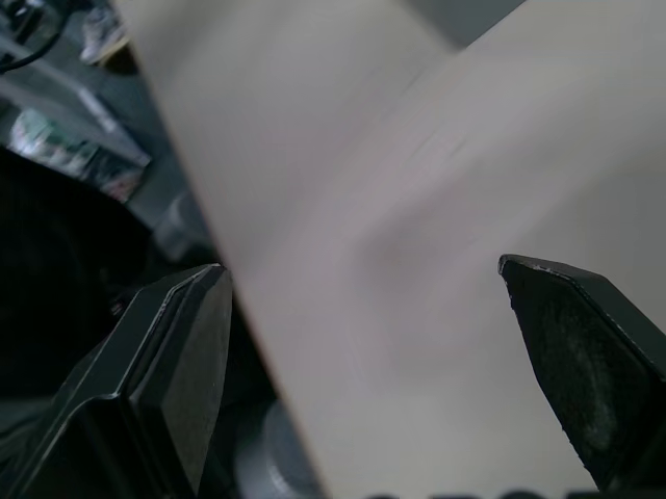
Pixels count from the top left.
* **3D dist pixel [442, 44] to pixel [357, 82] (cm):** 5
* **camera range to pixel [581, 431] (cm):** 7
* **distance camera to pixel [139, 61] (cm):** 34
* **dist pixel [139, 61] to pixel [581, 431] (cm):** 39
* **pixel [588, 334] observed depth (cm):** 7
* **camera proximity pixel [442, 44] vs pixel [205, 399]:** pixel [205, 399]
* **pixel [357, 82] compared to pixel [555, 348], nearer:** pixel [555, 348]
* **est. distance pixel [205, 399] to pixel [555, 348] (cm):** 7
